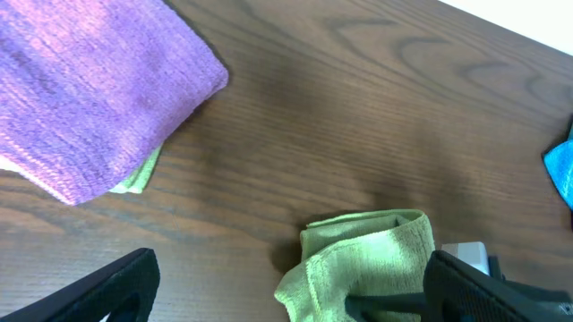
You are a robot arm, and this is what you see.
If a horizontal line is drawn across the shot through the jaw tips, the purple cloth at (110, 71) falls above it.
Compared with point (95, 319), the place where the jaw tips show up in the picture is higher.
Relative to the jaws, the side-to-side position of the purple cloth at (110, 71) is 4.7 inches to the left.
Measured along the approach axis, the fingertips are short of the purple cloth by 5.1 inches.
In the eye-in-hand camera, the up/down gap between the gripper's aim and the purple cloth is 1.6 inches up.
